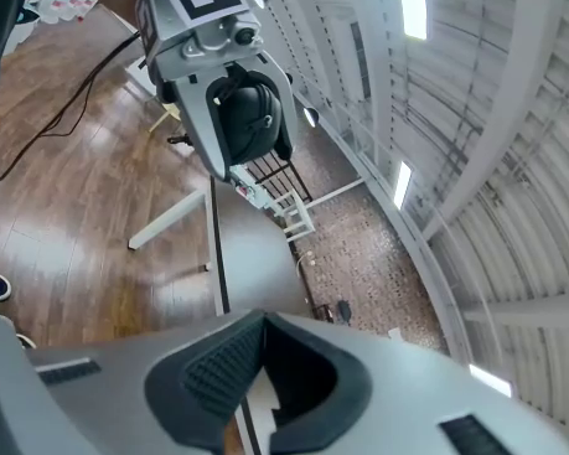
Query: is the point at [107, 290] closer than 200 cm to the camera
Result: Yes
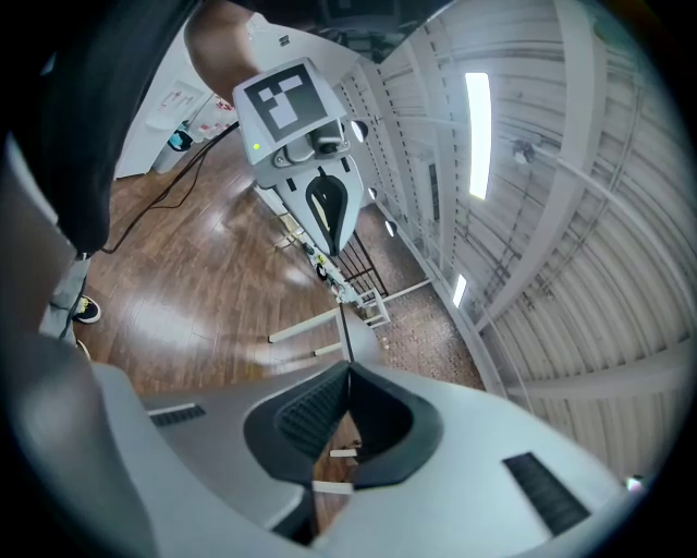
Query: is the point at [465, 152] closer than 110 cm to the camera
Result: No
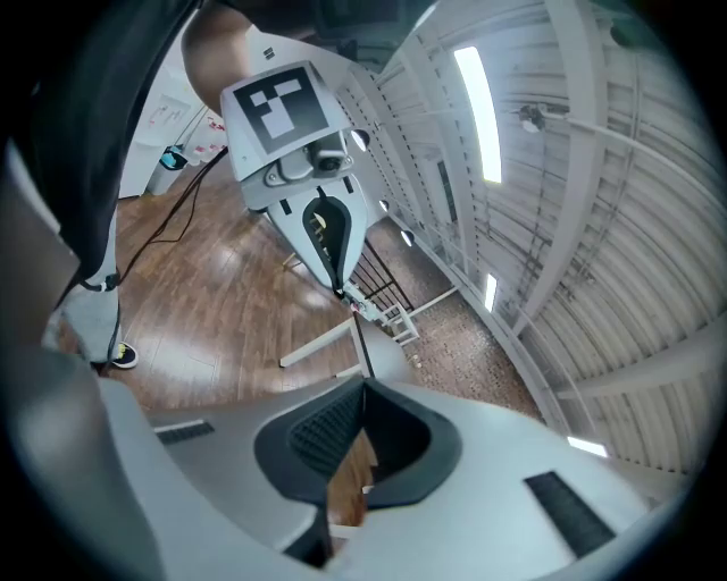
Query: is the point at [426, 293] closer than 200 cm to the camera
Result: No
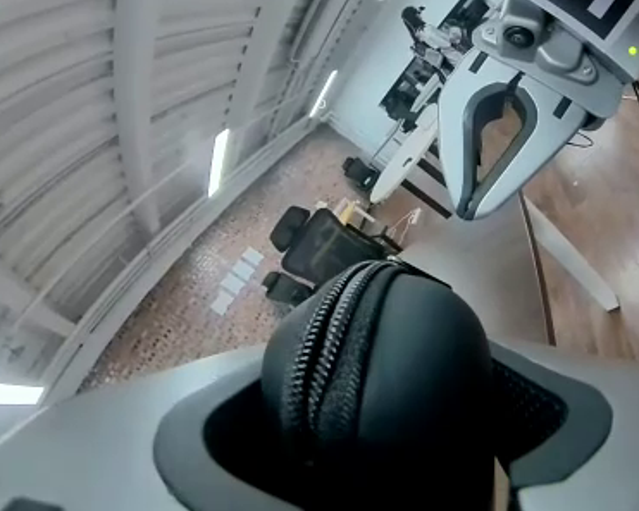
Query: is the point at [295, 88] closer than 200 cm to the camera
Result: No
